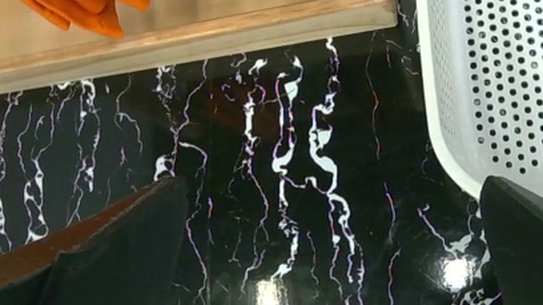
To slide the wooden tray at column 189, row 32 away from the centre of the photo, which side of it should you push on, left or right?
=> right
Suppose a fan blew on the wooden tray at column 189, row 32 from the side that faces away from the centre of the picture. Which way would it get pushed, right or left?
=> right
